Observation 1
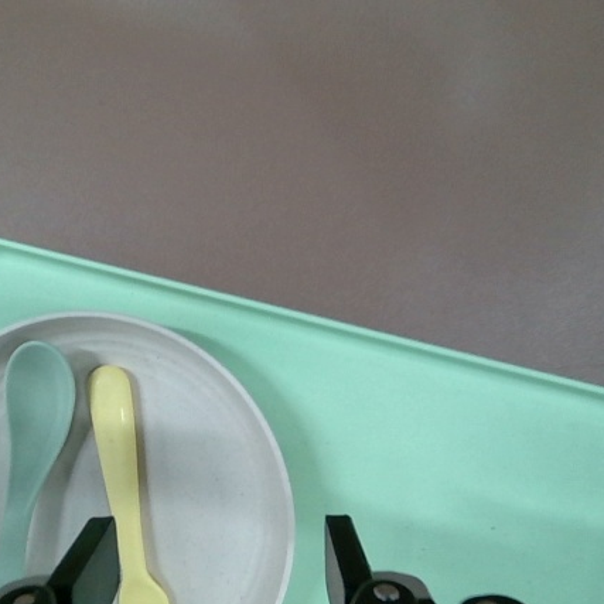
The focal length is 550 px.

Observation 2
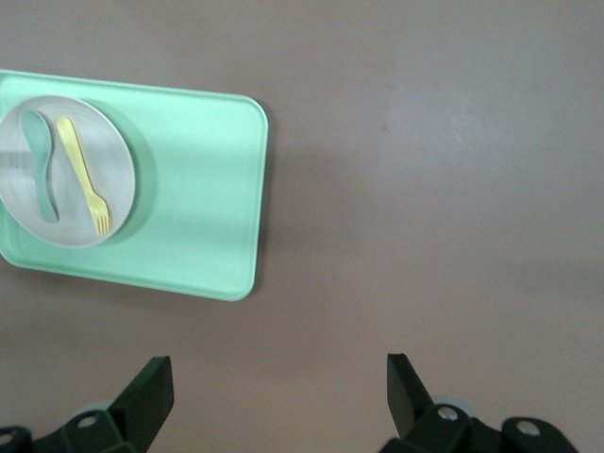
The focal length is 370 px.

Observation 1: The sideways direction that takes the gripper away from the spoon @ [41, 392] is right.
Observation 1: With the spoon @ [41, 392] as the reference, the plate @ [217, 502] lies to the right in the picture.
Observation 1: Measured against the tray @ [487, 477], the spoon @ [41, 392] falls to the left in the image.
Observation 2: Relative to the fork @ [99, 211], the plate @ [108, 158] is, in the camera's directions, 1.7 centimeters to the right, 7.0 centimeters up and 1.0 centimeters back.
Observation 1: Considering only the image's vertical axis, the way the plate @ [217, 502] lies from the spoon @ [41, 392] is down.
